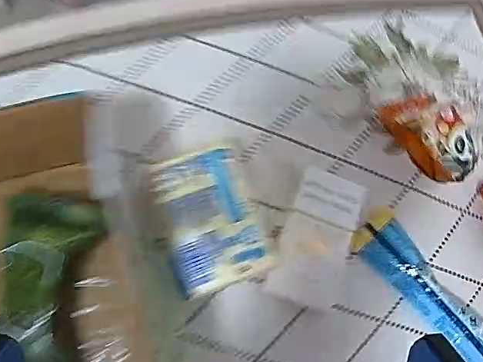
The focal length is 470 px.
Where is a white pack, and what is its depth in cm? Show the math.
Position in the image: (314, 237)
Edges: (295, 302), (336, 175)
Size in the image = sqrt((336 - 295)**2 + (302 - 175)**2) = 133 px
Physical size ~ 10.4 cm
Depth = focal length * physical size / size in the image = 470 * 10.4 / 133 = 36.8 cm
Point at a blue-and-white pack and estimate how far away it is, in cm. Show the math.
Position in the image: (210, 222)
Edges: (183, 154), (230, 284)
Size in the image = sqrt((230 - 183)**2 + (284 - 154)**2) = 138 px
Physical size ~ 9.3 cm
Depth = focal length * physical size / size in the image = 470 * 9.3 / 138 = 31.7 cm
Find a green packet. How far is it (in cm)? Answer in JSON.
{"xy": [49, 268], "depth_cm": 28.7}
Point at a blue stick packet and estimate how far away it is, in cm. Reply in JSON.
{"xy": [426, 291], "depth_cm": 34.4}
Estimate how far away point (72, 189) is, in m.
0.344
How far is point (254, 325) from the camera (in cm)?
34.5
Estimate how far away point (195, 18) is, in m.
0.388
